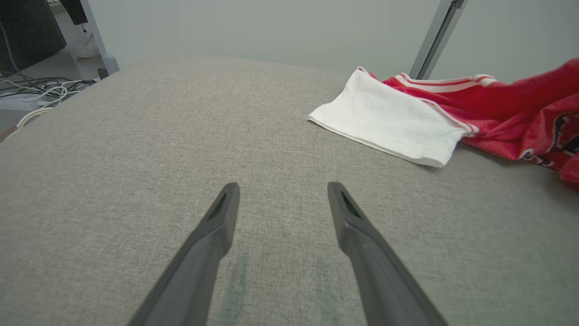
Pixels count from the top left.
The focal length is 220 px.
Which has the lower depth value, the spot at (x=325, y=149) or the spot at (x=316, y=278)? spot at (x=316, y=278)
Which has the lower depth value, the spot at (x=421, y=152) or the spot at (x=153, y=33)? spot at (x=421, y=152)
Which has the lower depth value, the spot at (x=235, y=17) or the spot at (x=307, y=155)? spot at (x=307, y=155)
